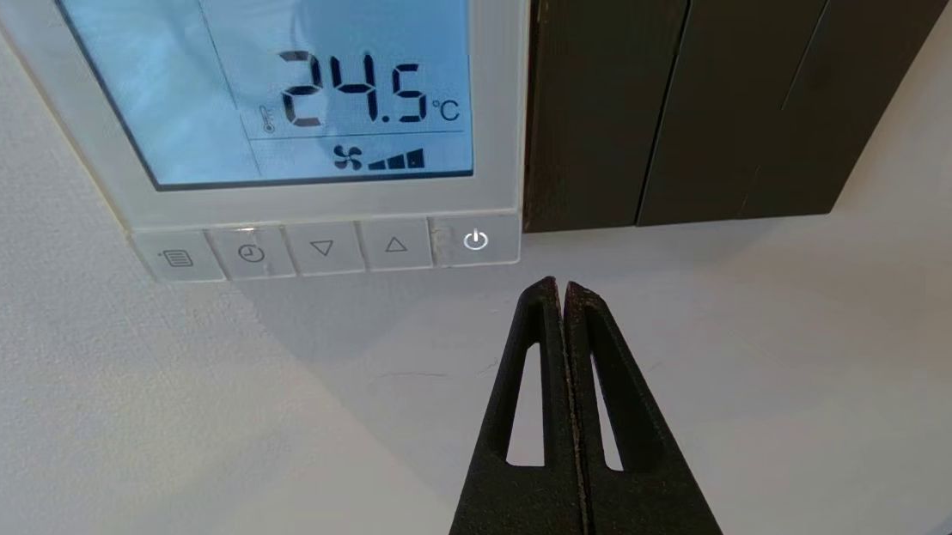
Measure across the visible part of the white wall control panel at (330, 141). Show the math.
Actual span: about 8.4 cm
Edge pixels: (70, 141), (524, 141)
Apparent span = 524 - 70 = 454 px
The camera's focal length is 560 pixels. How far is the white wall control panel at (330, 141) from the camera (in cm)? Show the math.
Distance from the camera = focal length * actual span / apparent span = 560 * 8.4 / 454 = 10.4 cm
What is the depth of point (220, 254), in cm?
12.3
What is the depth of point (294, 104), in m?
0.102
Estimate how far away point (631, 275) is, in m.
0.160
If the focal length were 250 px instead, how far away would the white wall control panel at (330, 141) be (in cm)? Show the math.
Distance from the camera = focal length * actual span / apparent span = 250 * 8.4 / 454 = 4.6 cm
